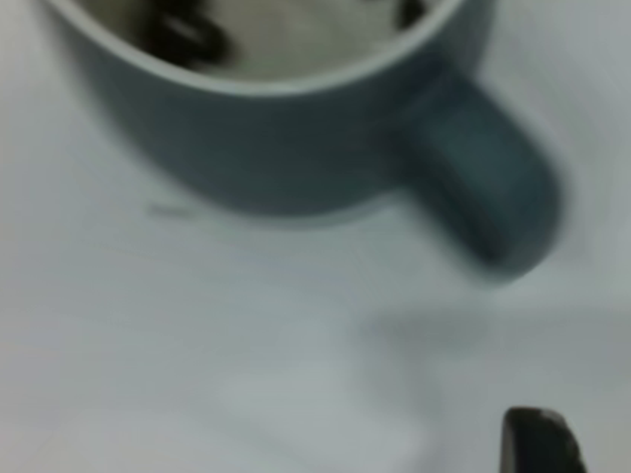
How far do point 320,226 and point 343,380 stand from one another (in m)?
0.041

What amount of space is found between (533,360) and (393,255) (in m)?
0.046

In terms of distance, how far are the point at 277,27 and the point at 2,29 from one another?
0.255 feet

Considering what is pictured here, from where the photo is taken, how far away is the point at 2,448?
24.4 cm

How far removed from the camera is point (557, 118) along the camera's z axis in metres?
0.244

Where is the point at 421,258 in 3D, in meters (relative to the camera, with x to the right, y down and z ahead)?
(0.029, 0.006, 0.242)

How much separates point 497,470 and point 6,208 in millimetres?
149

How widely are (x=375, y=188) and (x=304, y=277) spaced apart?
31 mm

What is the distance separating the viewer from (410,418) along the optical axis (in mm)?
239

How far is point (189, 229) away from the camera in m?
0.247

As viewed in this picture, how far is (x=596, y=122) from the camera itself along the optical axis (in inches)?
9.57

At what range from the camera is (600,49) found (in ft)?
0.805

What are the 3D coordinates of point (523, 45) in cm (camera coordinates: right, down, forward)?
(5.7, -5.2, 24.7)

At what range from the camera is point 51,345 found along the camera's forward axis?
0.807 feet

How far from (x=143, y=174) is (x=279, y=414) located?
7.5cm

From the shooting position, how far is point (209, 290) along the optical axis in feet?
0.804

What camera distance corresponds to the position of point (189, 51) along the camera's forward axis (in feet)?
0.818

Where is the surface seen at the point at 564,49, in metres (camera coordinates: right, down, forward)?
(0.068, -0.051, 0.246)
